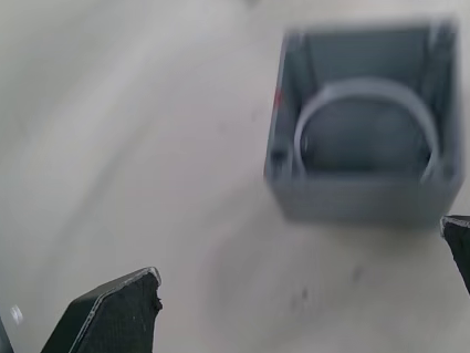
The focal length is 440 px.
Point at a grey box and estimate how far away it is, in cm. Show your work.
Pixel: (415, 55)
Endpoints: (272, 123), (460, 123)
Size in pixels = 460 - 272 = 188 px
True size ≈ 6.8 cm
Distance from the camera = focal length · true size / size in pixels = 440 · 6.8 / 188 = 15.9 cm
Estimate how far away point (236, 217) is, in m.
0.20
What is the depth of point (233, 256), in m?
0.20
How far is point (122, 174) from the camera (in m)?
0.23
